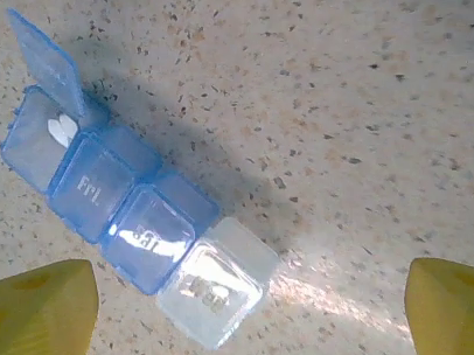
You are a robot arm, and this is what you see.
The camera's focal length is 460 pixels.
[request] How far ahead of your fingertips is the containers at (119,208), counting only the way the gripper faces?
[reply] Approx. 0.064 m.
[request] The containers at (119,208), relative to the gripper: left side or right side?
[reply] Left.
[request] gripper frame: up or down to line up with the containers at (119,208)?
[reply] Down.
